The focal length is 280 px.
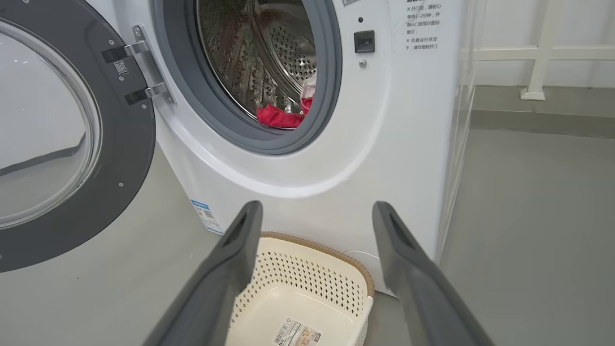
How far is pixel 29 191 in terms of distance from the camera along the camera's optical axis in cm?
42.8

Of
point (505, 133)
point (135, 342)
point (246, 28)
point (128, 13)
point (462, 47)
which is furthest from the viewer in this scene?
point (505, 133)

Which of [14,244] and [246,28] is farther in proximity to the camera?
[246,28]

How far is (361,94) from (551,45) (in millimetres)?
989

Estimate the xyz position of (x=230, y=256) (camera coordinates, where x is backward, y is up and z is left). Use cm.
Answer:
(-7.9, -2.4, 2.2)

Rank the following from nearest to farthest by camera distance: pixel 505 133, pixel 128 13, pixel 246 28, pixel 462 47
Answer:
pixel 462 47 < pixel 128 13 < pixel 246 28 < pixel 505 133

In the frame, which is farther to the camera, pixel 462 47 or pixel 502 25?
pixel 502 25

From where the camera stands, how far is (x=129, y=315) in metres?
0.627

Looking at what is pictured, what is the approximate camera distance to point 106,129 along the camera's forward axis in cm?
47.4

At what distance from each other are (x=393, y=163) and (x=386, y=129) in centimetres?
4.8

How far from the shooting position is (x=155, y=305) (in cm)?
64.2

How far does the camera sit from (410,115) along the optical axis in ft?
1.021

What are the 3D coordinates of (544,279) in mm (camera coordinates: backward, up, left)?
(-519, -209, -466)

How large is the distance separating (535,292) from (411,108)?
48.0cm

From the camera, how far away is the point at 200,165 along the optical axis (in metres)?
0.597

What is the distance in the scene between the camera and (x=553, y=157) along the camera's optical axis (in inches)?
32.45

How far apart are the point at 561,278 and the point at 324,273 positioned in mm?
466

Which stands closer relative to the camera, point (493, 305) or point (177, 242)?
point (493, 305)

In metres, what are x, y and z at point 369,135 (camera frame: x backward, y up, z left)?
(-0.361, 0.047, -0.080)

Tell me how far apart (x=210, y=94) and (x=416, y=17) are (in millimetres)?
408

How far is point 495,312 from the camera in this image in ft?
1.597

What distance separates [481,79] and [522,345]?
39.81 inches

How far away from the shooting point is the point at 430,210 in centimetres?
36.7
